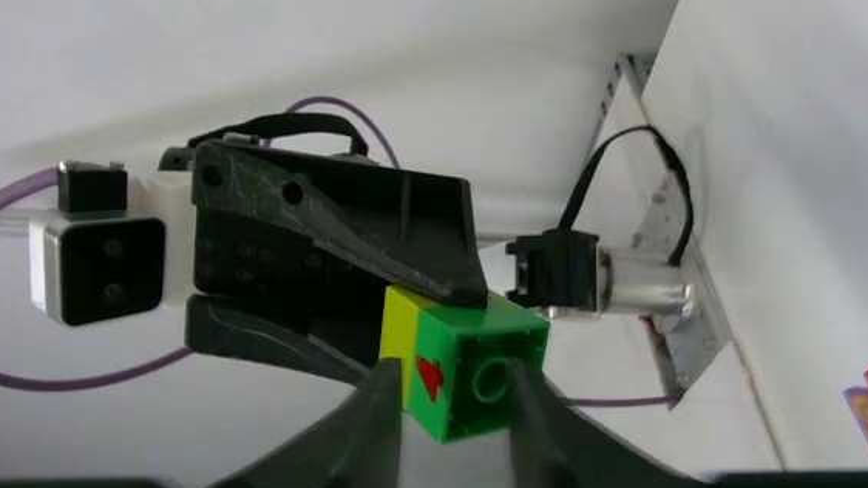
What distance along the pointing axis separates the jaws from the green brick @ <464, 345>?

Estimated 0.7 centimetres.

